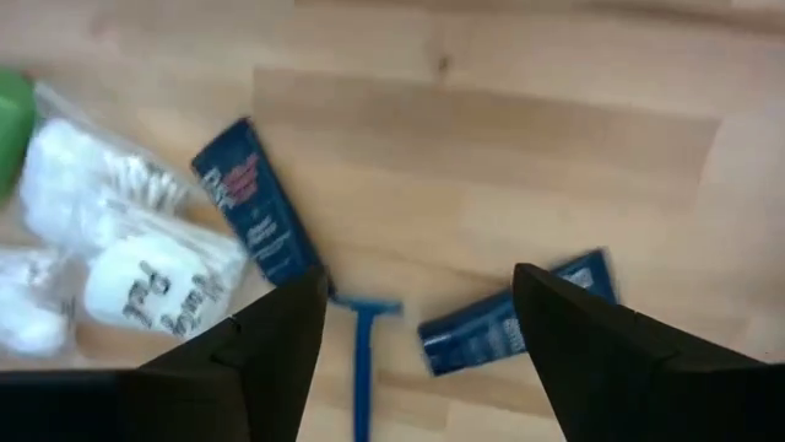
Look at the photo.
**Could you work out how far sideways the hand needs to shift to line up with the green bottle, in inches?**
8.2in to the left

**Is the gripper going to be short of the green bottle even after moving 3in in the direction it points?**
yes

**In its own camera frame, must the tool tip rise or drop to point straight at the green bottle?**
up

